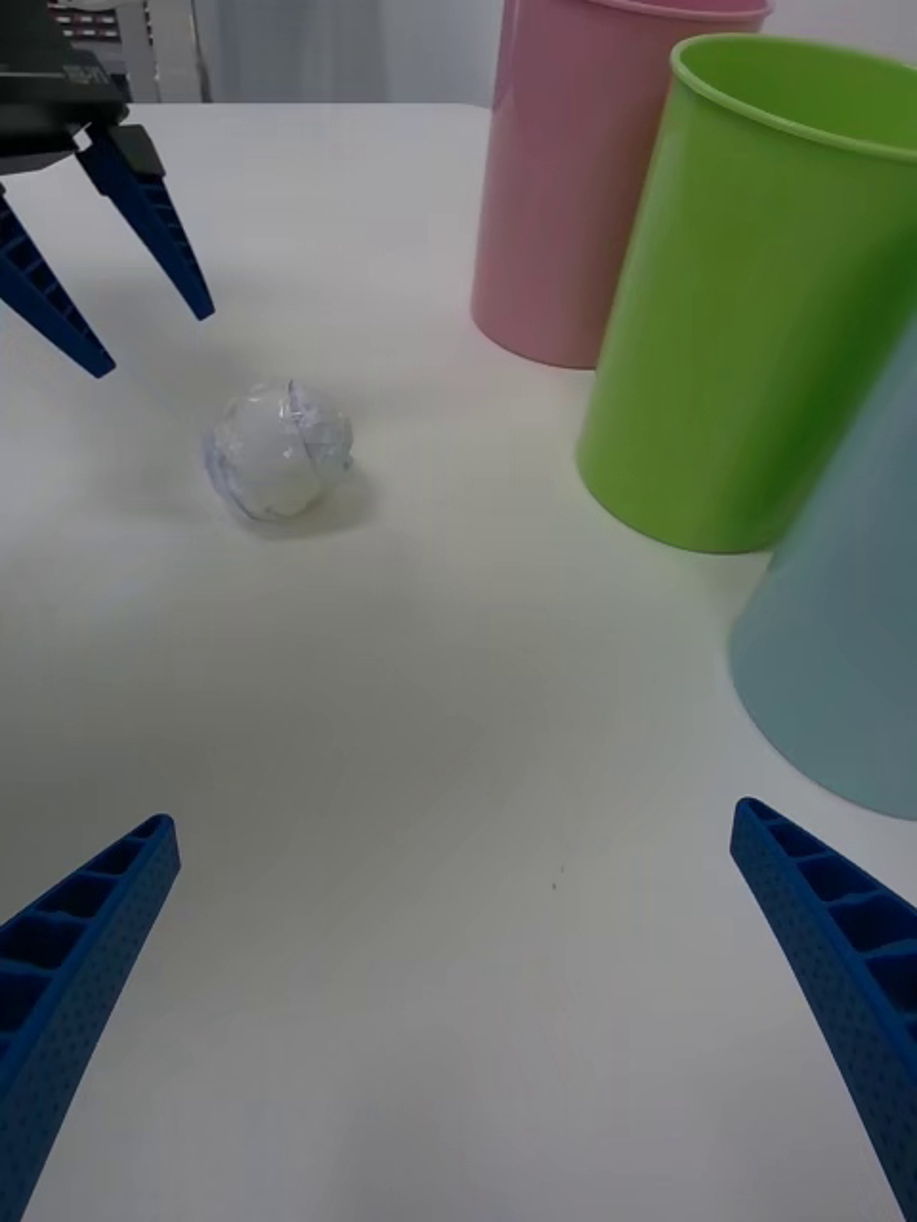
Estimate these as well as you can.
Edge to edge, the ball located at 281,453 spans 7 centimeters.
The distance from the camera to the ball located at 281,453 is 37 centimeters.
